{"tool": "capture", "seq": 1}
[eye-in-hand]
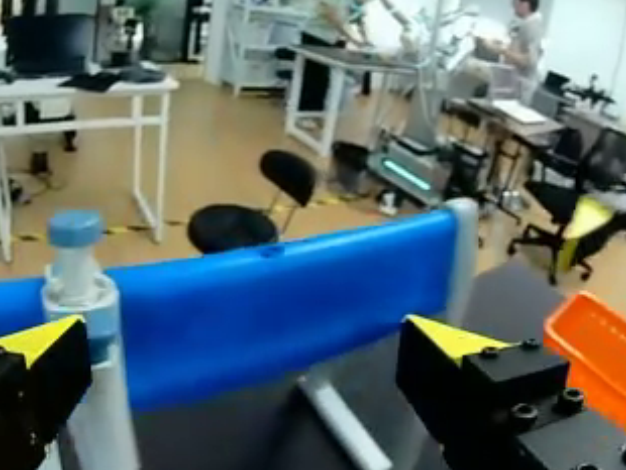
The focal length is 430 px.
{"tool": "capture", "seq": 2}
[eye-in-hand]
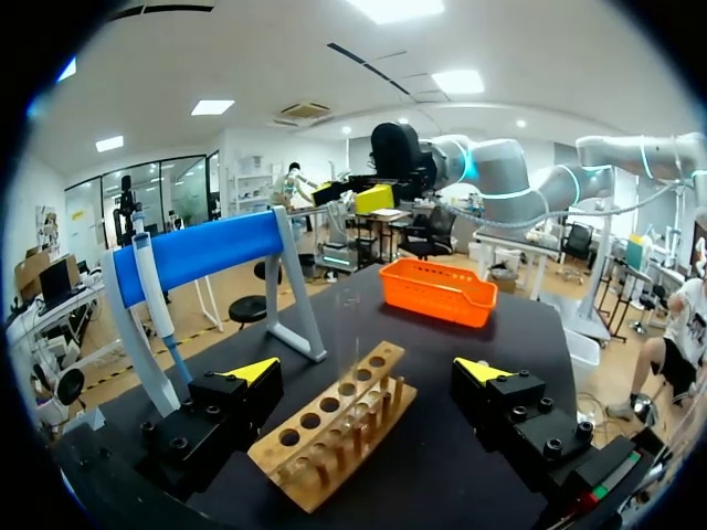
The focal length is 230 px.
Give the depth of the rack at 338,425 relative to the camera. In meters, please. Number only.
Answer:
0.210
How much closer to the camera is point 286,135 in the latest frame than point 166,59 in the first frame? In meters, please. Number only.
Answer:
0.742
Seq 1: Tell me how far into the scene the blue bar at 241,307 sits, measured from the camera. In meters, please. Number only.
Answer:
0.187
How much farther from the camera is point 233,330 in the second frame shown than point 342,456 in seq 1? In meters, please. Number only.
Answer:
1.344
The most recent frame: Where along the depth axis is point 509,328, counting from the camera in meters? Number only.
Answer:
0.480
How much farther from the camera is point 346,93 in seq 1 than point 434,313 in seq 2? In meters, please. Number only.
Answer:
3.826
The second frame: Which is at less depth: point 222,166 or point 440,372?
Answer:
point 440,372
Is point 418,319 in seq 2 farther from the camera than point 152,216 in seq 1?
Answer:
Nope.
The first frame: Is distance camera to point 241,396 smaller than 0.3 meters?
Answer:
Nope.
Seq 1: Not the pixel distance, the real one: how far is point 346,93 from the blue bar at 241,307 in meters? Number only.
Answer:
4.461
